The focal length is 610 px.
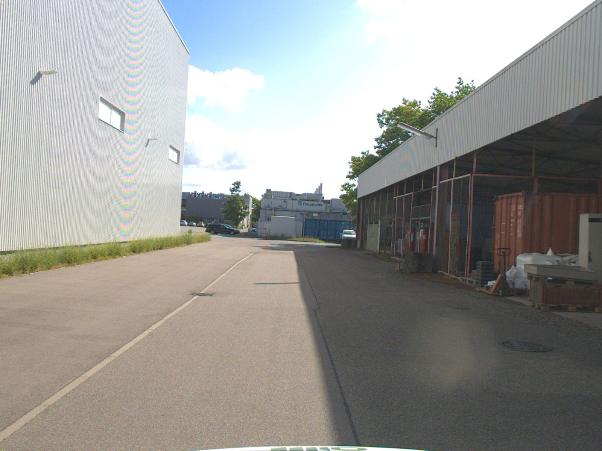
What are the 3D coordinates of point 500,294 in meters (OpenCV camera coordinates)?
(4.96, 1.65, 15.24)

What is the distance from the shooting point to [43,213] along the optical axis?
21531mm

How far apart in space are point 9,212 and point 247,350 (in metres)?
14.3

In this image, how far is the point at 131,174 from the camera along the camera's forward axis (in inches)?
1313

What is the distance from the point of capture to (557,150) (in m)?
26.2

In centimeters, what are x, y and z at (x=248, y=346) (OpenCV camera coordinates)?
(-68, 149, 788)

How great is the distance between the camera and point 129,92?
105 ft

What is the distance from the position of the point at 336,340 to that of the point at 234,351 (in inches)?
60.0

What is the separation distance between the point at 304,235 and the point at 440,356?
70237 millimetres

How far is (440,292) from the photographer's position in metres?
15.3

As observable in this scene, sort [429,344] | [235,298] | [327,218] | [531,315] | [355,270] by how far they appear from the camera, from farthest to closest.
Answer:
1. [327,218]
2. [355,270]
3. [235,298]
4. [531,315]
5. [429,344]

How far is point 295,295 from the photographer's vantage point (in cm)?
1390

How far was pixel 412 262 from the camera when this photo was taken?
2246cm

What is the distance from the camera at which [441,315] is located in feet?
36.4

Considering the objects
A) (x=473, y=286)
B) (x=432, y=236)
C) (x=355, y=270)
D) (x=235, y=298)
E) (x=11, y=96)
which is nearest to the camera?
(x=235, y=298)

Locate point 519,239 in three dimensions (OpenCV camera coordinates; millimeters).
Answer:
(5985, 382, 16808)

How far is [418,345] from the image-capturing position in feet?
26.5

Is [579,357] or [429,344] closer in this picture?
[579,357]

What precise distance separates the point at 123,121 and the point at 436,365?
90.4 feet

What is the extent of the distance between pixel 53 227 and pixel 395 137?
3695 cm

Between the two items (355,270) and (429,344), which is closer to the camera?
(429,344)

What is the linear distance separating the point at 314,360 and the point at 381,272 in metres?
15.4

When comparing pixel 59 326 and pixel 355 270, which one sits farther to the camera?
pixel 355 270
